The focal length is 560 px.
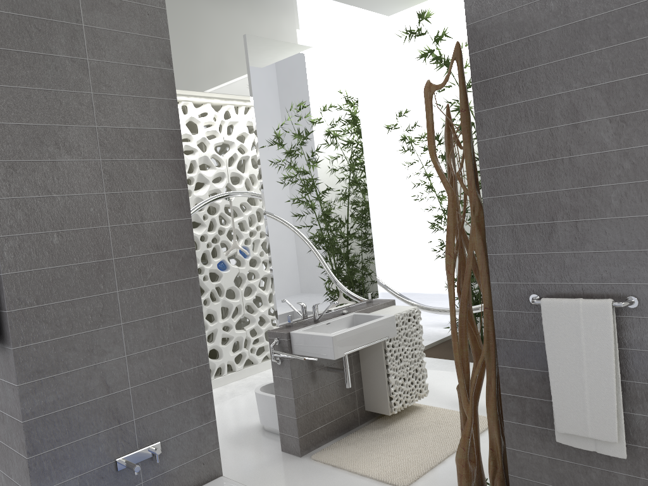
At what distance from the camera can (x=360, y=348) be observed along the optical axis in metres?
3.64

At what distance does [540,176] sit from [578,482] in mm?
1355

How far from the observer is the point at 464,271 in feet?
9.89

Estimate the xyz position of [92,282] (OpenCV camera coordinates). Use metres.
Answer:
(-0.91, 0.16, 2.20)

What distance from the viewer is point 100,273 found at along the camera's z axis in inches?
87.7

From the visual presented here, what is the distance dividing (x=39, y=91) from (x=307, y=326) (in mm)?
2290

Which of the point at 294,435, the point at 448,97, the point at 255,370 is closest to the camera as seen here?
the point at 294,435

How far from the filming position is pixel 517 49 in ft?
7.99

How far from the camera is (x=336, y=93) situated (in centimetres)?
436

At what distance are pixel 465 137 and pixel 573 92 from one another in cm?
60

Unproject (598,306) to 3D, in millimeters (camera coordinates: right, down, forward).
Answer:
(1099, 254, 2242)

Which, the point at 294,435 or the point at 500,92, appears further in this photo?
the point at 294,435

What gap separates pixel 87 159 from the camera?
2209mm

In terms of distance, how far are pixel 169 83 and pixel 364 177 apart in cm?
230

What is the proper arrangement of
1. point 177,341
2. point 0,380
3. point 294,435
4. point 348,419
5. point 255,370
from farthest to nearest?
point 255,370, point 348,419, point 294,435, point 177,341, point 0,380

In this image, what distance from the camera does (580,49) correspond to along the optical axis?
7.41 feet

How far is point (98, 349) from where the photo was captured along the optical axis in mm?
2209

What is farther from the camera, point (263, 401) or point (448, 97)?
point (448, 97)

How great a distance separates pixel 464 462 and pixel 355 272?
71.9 inches

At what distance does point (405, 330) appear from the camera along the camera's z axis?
4207 millimetres

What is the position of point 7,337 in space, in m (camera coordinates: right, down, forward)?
(-1.13, 0.34, 2.01)

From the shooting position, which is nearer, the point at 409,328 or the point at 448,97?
the point at 409,328

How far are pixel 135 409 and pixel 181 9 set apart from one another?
4.43 metres
